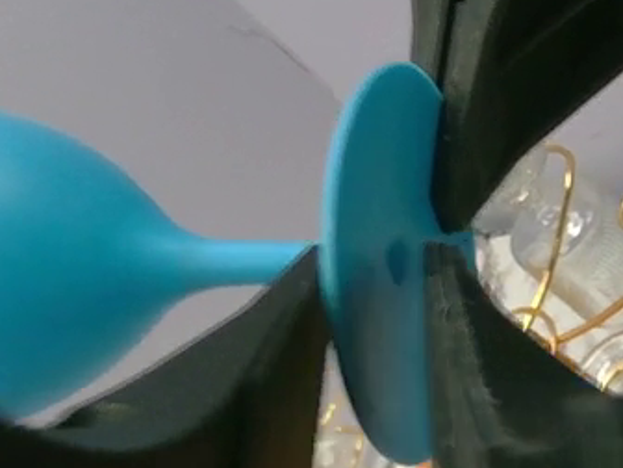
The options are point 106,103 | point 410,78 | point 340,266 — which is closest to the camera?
point 340,266

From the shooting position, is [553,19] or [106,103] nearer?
[553,19]

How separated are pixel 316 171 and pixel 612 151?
345 mm

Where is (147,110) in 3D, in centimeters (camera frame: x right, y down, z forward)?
(-16.4, -12.7, 83.5)

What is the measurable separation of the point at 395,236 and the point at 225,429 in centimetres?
8.2

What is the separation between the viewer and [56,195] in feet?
0.582

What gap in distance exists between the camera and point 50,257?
0.568 ft

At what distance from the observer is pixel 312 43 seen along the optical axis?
37.18 inches

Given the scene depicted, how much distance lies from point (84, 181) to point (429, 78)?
0.257 feet

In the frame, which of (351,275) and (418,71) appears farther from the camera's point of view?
(418,71)

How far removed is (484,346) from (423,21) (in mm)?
98

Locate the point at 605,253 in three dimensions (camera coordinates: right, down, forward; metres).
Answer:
(0.169, 0.012, 0.446)

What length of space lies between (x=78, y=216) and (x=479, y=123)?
87mm

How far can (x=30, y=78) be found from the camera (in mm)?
766

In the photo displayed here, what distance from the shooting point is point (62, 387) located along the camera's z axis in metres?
0.185

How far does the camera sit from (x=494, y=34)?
16.3 centimetres

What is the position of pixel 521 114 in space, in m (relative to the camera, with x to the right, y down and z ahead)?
(0.049, -0.027, 0.179)

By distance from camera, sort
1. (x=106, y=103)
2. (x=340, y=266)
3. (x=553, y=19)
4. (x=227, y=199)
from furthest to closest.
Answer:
(x=227, y=199) → (x=106, y=103) → (x=553, y=19) → (x=340, y=266)

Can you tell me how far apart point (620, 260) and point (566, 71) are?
0.291 meters

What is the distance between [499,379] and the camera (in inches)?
3.28

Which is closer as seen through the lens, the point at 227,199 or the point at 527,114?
the point at 527,114

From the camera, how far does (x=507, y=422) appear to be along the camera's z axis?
2.77 inches

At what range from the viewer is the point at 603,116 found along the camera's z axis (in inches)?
32.78
